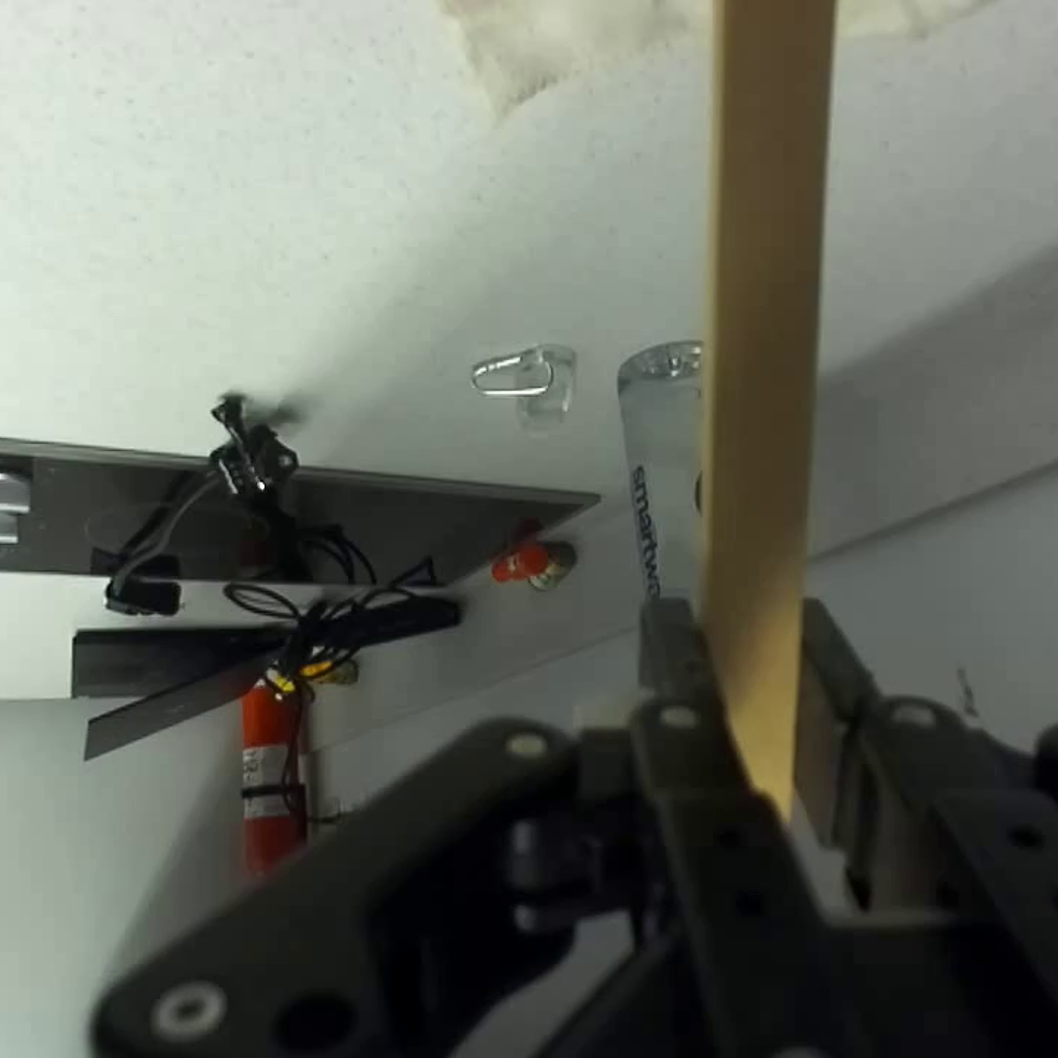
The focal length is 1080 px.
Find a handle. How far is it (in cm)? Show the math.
Location: (767, 338)
Edge pixels: (704, 407), (814, 411)
Size in pixels = √((814 - 704)² + (411 - 407)²) = 110 px
Real size ≈ 1.4 cm
Distance = focal length × real size / size in pixels = 1080 × 1.4 / 110 = 13.7 cm
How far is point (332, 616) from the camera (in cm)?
123.8
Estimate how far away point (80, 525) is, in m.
0.88
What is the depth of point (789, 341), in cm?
14.0
